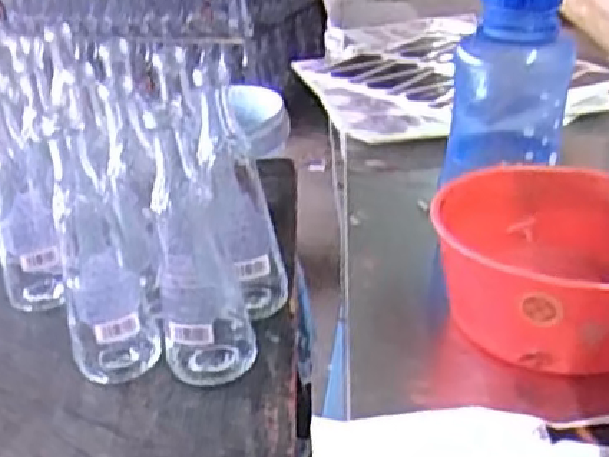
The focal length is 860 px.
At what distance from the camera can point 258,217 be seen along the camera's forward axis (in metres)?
0.692

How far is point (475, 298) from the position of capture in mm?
570

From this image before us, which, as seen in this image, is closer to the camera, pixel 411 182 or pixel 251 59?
pixel 411 182

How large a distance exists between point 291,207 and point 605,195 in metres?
0.444

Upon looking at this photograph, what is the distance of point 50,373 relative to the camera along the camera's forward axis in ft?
2.251

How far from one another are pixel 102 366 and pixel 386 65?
0.683 m

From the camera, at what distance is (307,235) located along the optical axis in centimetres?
239.2

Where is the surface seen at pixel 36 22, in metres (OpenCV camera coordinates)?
(-0.857, -0.662, 2.670)

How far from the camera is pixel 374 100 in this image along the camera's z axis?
101.0cm

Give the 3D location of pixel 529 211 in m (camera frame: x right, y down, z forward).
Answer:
(0.172, -0.013, 0.680)

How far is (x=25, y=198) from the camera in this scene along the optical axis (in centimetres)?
74.0

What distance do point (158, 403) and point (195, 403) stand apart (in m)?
0.030

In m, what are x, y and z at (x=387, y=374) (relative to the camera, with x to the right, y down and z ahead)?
(0.053, 0.094, 0.557)

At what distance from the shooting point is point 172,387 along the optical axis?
64.8cm

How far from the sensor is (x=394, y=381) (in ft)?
1.822

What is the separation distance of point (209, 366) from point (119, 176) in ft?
0.543

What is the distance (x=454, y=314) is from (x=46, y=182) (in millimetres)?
374

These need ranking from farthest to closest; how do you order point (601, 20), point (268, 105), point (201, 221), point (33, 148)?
point (268, 105), point (601, 20), point (33, 148), point (201, 221)

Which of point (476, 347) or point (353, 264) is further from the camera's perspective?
point (353, 264)

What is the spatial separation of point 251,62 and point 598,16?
118.4cm

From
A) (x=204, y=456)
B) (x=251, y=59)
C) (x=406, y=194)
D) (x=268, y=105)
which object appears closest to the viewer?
(x=204, y=456)

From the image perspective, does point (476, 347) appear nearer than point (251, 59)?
Yes

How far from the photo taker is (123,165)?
2.171 ft
